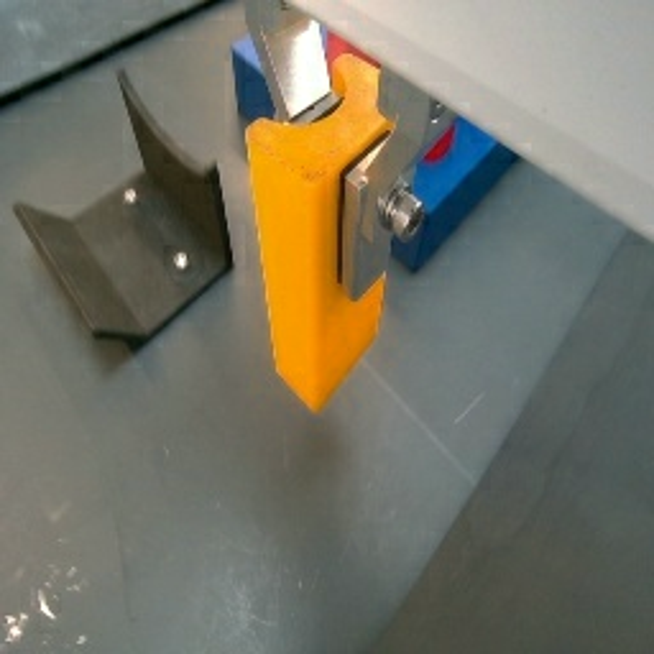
Determine whether the spot at pixel (261, 180) is positioned farther from the camera than the spot at pixel (481, 57).
A) No
B) Yes
Answer:
B
I want the depth gap: how far behind the spot at pixel (422, 65) is the spot at pixel (611, 220)?
A) 277 millimeters
B) 452 millimeters
C) 738 millimeters
D) 170 millimeters
Answer:
A
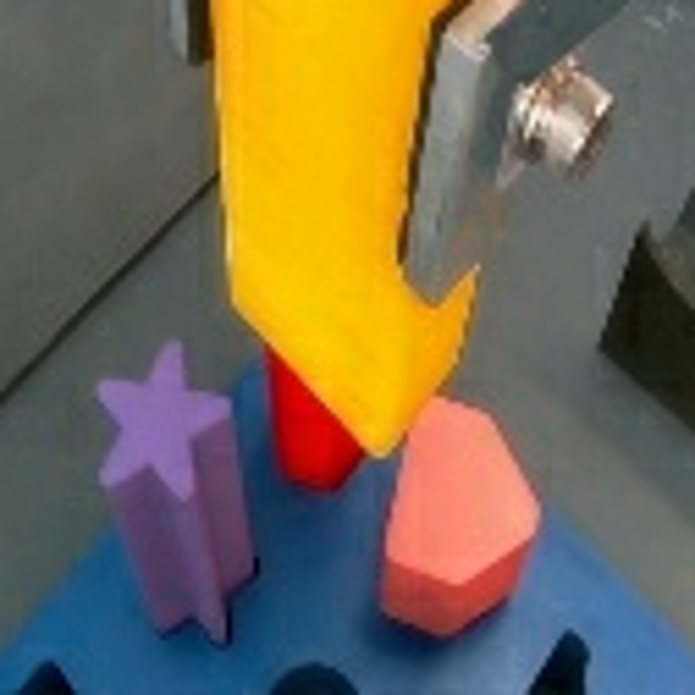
Determine whether the spot at pixel (267, 603) is positioned farther from the camera than the spot at pixel (466, 8).
A) No
B) Yes
Answer:
B
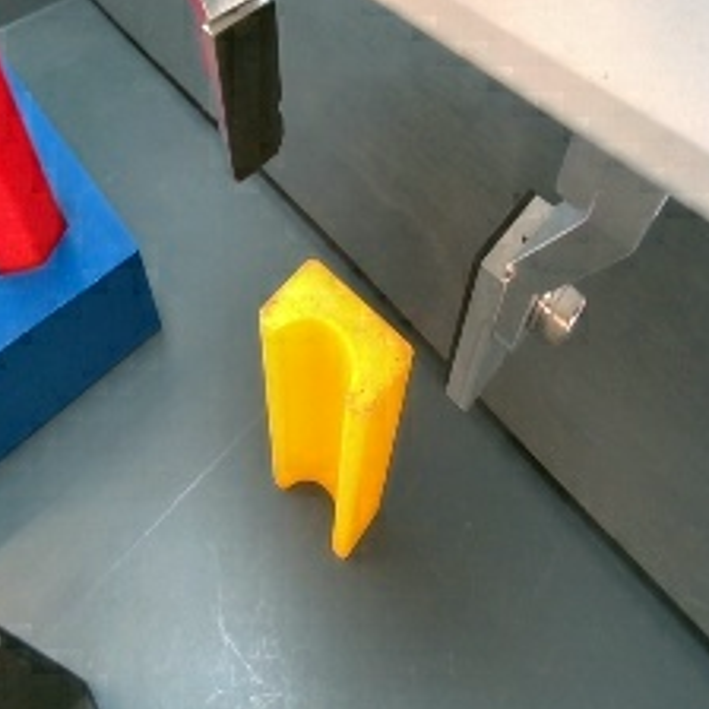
Determine whether the spot at pixel (191, 508) is positioned farther from the camera than the spot at pixel (181, 327).
A) Yes
B) No
Answer:
B
